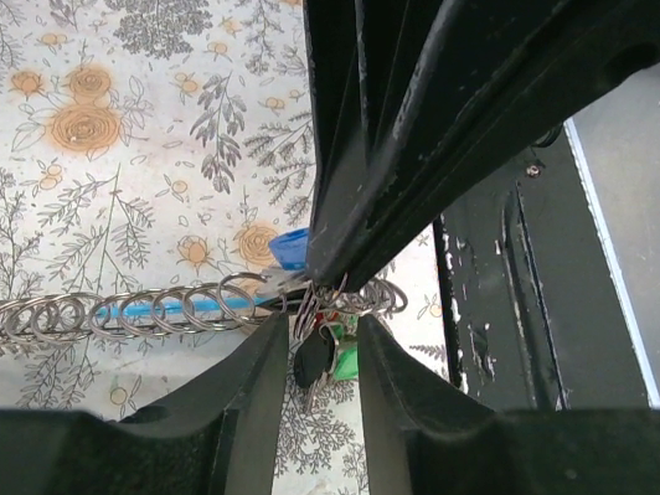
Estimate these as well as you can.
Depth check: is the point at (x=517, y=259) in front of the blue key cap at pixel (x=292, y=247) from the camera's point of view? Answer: no
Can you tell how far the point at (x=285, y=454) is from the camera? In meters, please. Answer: 0.238 meters
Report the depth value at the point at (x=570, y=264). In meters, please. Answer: 0.323 meters
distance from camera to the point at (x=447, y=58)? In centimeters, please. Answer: 7.7 centimeters
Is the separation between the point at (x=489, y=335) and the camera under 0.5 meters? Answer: yes
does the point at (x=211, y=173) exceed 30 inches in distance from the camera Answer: no
